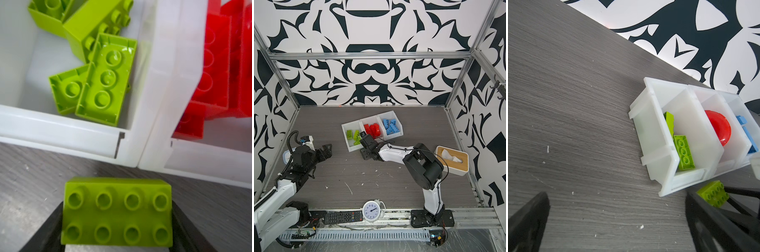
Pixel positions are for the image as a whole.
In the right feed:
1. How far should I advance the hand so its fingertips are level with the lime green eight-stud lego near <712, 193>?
10.2 centimeters.
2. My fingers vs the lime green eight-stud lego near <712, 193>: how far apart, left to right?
Right 17.1 centimeters.
